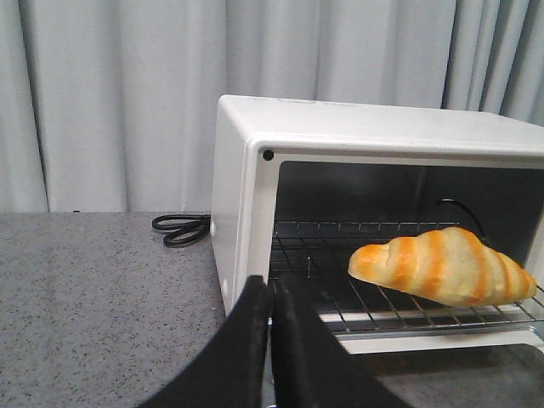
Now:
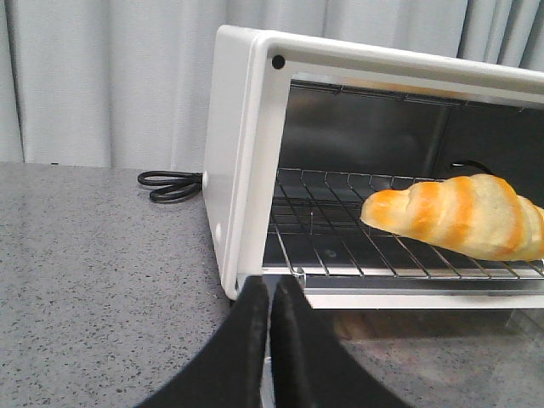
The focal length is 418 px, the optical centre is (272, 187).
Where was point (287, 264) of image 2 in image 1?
hidden
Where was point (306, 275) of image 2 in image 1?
hidden
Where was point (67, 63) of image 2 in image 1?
[85, 122]
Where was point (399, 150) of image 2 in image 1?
[391, 186]
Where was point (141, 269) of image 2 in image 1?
[159, 318]
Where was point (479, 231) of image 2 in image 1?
[449, 283]
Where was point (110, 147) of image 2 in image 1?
[125, 193]
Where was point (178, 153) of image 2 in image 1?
[189, 193]
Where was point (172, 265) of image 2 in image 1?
[186, 312]
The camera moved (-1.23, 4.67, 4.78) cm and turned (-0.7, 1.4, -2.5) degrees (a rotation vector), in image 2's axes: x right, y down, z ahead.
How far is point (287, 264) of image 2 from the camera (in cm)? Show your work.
Match in image 1: hidden, so can't triangulate
Estimated depth ≈ 30.1 cm
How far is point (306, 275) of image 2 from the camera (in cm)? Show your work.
Match in image 1: hidden, so can't triangulate
Estimated depth ≈ 29.0 cm
